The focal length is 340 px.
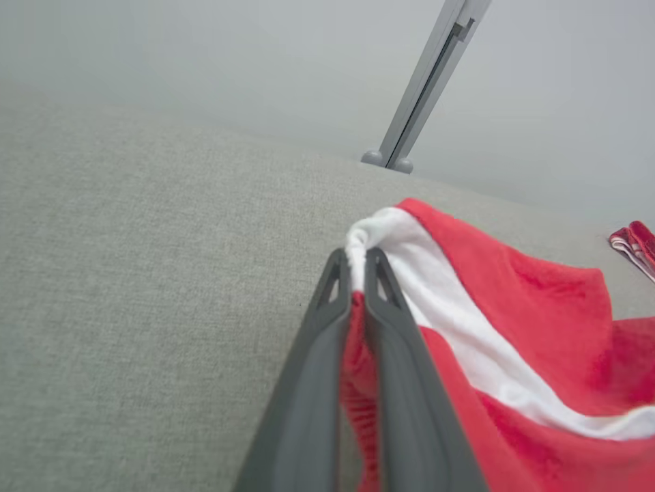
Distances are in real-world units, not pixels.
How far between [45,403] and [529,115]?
744 millimetres

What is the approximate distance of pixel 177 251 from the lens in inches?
8.13

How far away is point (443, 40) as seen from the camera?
509 millimetres

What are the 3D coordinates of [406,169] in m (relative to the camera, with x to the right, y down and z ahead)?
(0.164, -0.160, 0.673)

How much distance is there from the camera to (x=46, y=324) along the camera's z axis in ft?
0.529

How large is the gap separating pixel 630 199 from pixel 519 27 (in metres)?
0.556

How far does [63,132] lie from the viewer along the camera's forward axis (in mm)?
262

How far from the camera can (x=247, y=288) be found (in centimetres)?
19.9

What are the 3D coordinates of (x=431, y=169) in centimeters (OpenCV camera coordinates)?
(22.2, -16.4, 68.5)

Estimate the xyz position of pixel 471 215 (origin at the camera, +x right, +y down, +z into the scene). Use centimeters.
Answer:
(15.0, -3.2, 33.2)

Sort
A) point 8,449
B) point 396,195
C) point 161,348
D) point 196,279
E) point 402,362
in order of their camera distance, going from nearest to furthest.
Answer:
point 402,362 < point 8,449 < point 161,348 < point 196,279 < point 396,195

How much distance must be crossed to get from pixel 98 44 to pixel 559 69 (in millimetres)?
754

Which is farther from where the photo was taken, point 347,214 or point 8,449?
point 347,214

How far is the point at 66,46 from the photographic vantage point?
521mm

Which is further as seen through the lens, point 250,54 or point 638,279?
point 250,54

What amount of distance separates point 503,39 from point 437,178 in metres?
0.280

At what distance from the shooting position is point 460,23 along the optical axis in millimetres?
496

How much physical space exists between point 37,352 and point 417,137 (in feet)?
2.051

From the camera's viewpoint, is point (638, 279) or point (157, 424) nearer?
point (157, 424)

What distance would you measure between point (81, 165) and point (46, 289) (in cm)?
10.6

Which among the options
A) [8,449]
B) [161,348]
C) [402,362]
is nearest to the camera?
[402,362]

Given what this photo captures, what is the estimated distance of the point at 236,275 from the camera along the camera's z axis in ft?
0.668

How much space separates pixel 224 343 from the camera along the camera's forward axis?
0.174m
